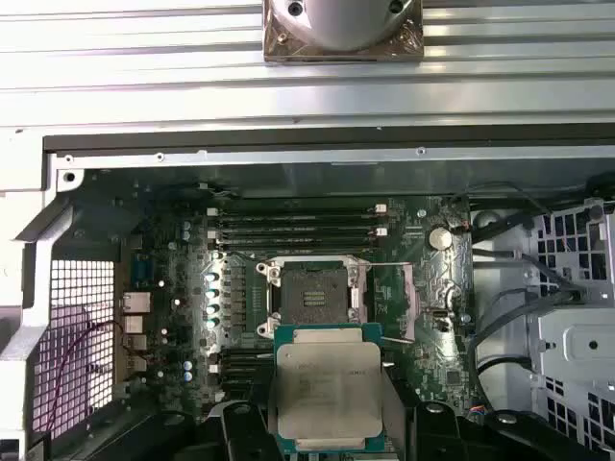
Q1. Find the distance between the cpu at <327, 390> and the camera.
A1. About 0.156 m.

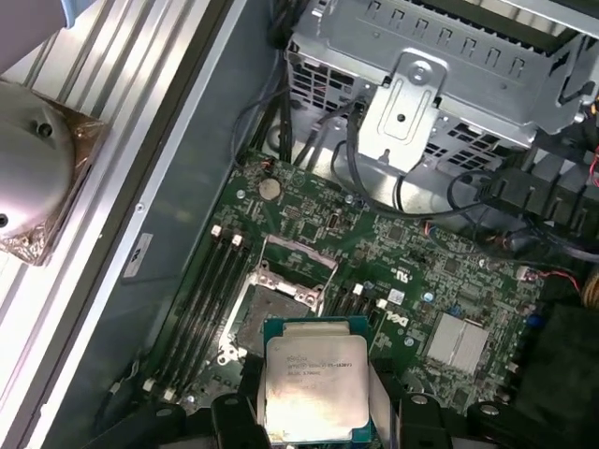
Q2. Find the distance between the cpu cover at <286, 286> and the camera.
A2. About 0.334 m.

